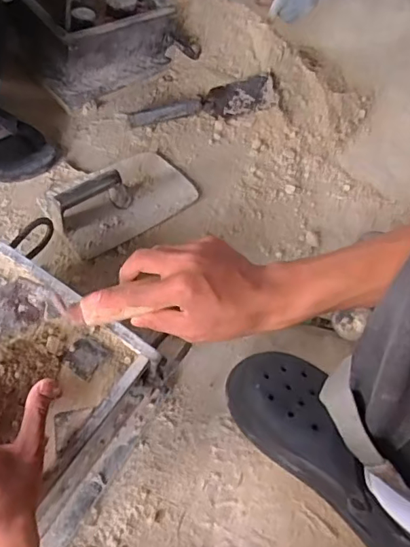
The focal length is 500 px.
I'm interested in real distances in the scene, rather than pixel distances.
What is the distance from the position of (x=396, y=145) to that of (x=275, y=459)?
2.206ft

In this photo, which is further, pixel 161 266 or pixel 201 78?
pixel 201 78

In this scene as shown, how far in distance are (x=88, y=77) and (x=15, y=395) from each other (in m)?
0.638

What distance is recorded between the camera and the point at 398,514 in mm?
528

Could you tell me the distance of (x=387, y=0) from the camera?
1312mm

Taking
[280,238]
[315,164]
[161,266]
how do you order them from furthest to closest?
[315,164]
[280,238]
[161,266]

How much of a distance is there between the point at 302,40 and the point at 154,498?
3.233ft

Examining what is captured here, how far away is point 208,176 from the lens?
0.849 meters

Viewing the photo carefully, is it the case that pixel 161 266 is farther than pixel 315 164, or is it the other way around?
pixel 315 164

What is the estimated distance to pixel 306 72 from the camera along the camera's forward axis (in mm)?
977

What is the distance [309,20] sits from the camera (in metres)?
1.162

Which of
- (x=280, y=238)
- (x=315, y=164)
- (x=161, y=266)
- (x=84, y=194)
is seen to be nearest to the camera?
(x=161, y=266)

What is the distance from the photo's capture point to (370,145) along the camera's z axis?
994mm

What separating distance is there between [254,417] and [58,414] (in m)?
0.226

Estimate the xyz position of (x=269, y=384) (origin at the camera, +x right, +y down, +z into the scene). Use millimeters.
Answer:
(67, 122, 588)

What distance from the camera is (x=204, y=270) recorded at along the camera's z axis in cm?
41.0

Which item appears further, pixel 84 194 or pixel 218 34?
pixel 218 34

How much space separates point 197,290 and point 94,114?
1.934 feet

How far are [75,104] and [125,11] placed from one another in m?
0.195

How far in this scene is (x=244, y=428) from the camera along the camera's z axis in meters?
0.608

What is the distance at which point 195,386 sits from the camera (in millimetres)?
647

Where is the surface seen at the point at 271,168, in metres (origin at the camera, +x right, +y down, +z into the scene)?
(0.111, -0.187, 0.902)

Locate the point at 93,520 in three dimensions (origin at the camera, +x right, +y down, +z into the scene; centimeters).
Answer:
(-12.4, 26.4, 54.9)
